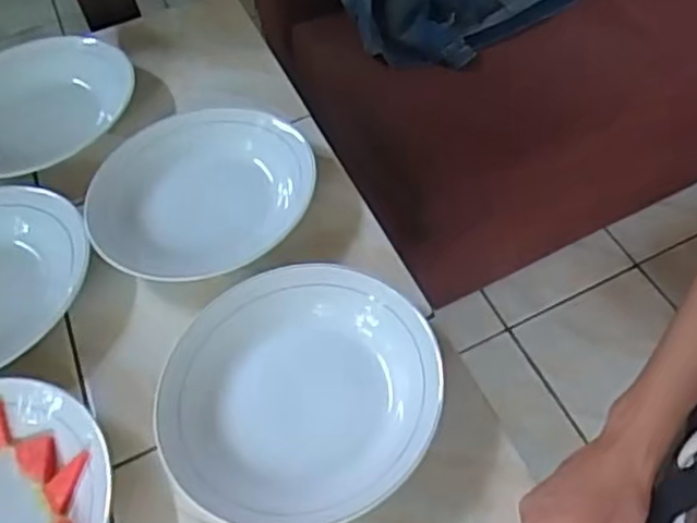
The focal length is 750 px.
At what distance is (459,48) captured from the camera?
131.8 cm

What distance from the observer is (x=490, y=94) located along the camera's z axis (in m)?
1.35

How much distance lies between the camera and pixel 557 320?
1.43 meters

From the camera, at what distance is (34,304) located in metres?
0.71

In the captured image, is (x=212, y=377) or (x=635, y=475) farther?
(x=212, y=377)

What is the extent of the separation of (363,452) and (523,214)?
90.4 centimetres

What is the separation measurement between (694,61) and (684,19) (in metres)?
0.10

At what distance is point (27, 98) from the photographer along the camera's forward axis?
0.88 meters

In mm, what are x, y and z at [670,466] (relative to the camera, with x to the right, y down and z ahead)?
(197, 125, 462)

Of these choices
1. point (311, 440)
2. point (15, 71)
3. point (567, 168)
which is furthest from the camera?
point (567, 168)

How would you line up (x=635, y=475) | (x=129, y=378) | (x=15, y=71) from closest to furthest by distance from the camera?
(x=635, y=475) → (x=129, y=378) → (x=15, y=71)

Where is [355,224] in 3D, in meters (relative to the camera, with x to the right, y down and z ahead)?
(0.007, -0.037, 0.741)

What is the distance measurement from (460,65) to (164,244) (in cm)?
77.9

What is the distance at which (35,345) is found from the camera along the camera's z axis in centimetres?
67.5

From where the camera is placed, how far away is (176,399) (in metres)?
0.64

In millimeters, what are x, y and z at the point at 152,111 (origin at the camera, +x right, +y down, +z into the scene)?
(-230, -178, 891)

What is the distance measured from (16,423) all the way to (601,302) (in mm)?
1108

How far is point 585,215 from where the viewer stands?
1460 millimetres

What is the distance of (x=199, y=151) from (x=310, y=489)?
1.229 feet

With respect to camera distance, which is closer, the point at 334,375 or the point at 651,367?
the point at 651,367

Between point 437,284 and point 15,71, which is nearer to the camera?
point 15,71

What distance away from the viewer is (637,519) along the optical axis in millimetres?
454

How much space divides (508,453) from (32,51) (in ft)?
2.30
